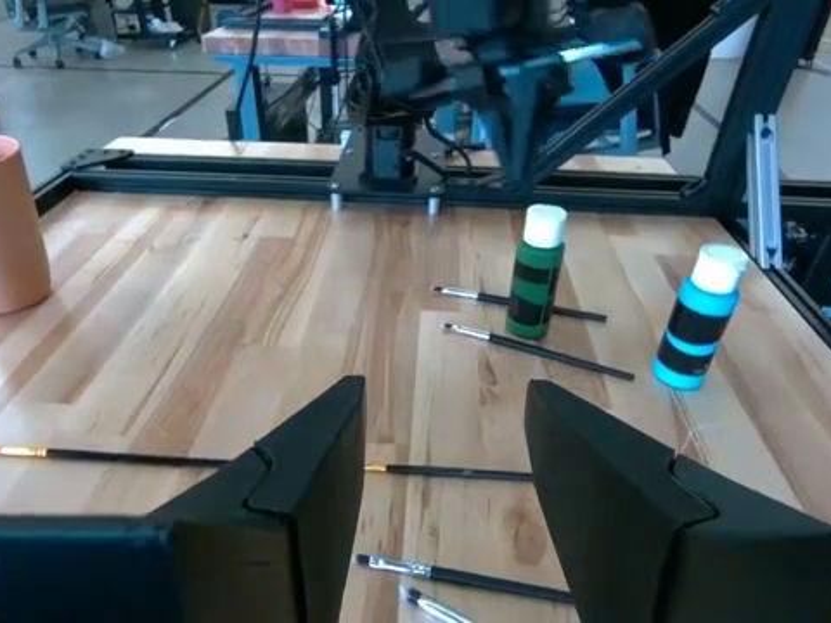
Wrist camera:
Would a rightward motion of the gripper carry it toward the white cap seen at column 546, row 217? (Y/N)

Y

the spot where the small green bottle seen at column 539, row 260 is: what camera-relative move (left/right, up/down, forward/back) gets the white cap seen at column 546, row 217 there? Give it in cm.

left 0.2 centimetres, down 2.8 centimetres, forward 0.9 centimetres

